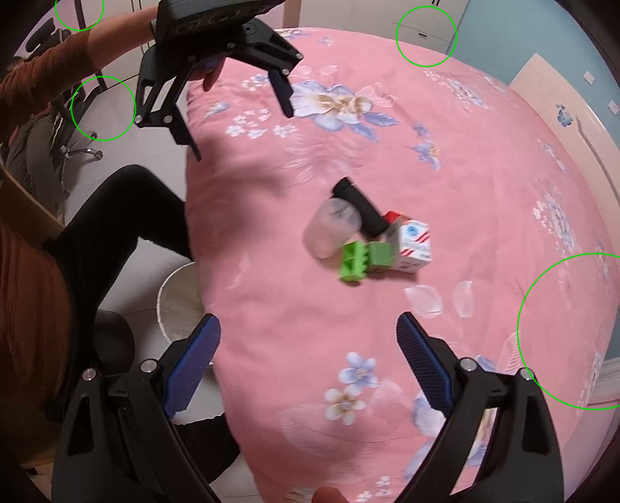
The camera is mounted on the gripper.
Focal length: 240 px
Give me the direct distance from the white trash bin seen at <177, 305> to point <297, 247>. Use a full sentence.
Taking depth into account, the white trash bin seen at <177, 305> and point <297, 247> are 46.3cm apart.

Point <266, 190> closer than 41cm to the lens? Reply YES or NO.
YES

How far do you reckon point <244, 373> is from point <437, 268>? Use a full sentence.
From point <244, 373> to point <437, 268> it is 27.8cm.

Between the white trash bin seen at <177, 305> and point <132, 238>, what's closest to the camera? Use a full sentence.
Between the white trash bin seen at <177, 305> and point <132, 238>, the one that comes first in depth is point <132, 238>.

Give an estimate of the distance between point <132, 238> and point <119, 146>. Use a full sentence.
The vector from point <132, 238> to point <119, 146> has a length of 114.4cm.

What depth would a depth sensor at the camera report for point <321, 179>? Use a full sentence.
Point <321, 179> has a depth from the camera of 32.9cm.

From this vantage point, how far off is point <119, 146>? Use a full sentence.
Judging by eye, point <119, 146> is 101.2cm from the camera.

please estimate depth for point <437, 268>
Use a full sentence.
Point <437, 268> lies at roughly 29.7cm from the camera.

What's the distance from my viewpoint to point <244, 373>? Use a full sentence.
The range from the camera to point <244, 373> is 21.6cm.

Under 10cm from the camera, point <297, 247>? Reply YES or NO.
NO

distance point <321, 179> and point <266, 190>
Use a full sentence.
The 3D distance between point <321, 179> and point <266, 190> comes to 8.3cm.

